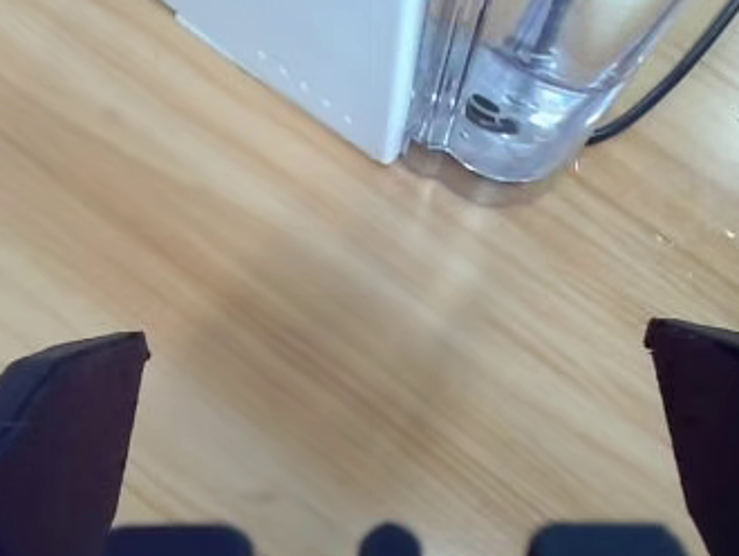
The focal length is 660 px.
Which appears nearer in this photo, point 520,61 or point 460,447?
point 520,61

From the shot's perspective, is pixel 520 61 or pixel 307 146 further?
pixel 307 146

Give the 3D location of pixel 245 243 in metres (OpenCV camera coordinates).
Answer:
(-0.056, -0.015, 0.304)

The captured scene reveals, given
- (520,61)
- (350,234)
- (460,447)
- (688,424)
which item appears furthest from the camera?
(350,234)

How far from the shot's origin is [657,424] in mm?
285

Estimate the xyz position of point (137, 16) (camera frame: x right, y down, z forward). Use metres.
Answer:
(-0.110, -0.123, 0.339)

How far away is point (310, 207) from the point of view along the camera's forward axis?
0.311 metres

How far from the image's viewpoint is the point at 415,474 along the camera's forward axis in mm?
274

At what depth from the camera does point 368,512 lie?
268 millimetres

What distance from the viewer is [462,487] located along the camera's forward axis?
0.894 feet

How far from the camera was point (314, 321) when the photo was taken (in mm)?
294

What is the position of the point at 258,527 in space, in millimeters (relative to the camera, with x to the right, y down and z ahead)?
(-46, 102, 264)

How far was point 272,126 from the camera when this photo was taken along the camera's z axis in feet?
1.062

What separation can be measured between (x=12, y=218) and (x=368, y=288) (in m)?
0.159

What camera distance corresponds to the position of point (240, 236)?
12.01 inches

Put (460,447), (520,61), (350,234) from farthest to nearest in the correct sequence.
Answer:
(350,234), (460,447), (520,61)

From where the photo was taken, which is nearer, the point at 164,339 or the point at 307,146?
the point at 164,339

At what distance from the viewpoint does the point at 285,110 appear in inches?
12.84

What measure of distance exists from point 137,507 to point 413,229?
0.169m

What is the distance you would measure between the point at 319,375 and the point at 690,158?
0.208 metres

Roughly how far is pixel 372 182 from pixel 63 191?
13.8 centimetres

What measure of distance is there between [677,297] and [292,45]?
20.2 cm

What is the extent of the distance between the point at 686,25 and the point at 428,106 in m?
0.168
